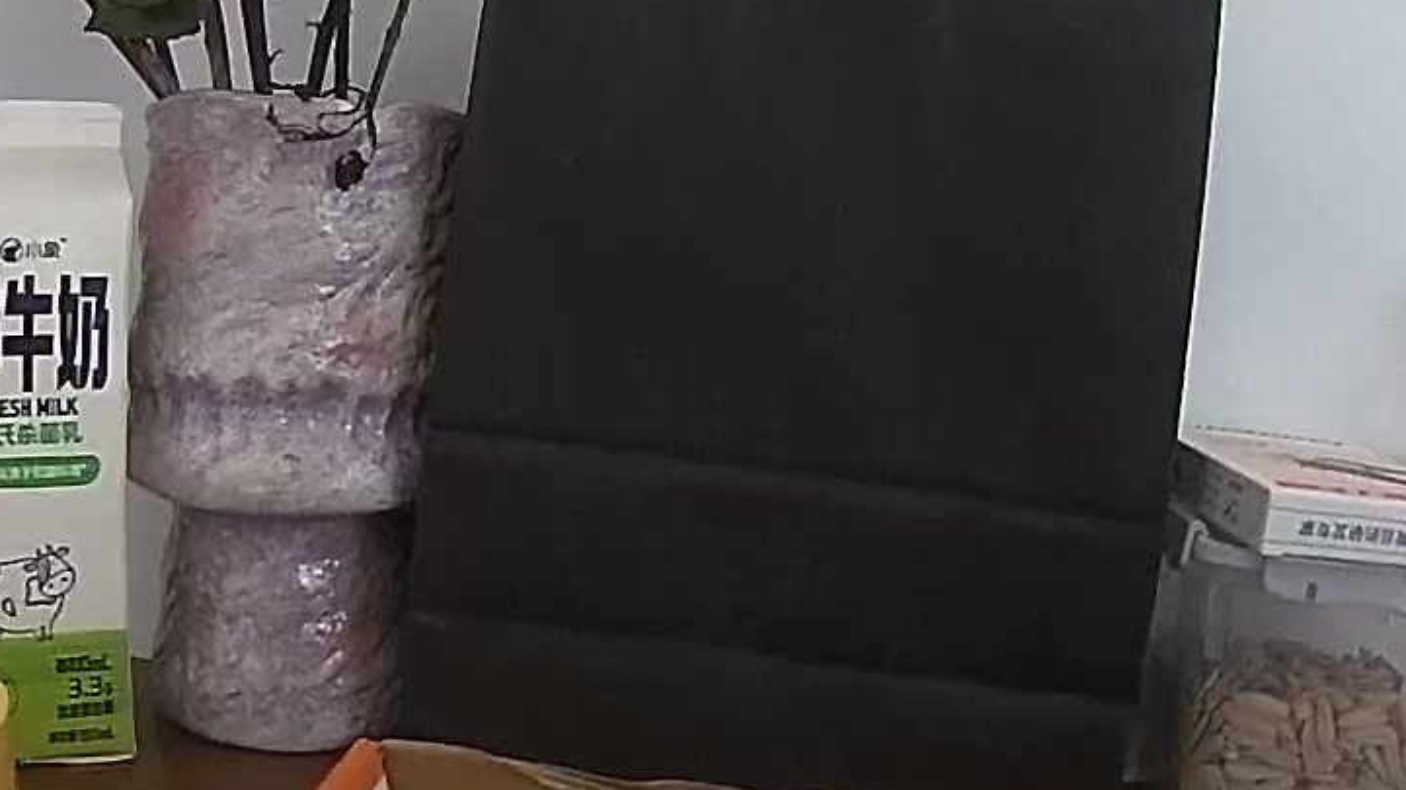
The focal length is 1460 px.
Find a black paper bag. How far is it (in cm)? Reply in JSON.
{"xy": [816, 330], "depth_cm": 48.0}
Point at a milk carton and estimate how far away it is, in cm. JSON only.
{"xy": [26, 172], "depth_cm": 44.3}
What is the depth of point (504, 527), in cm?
50.1
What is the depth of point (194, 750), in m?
0.519
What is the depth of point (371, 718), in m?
0.538
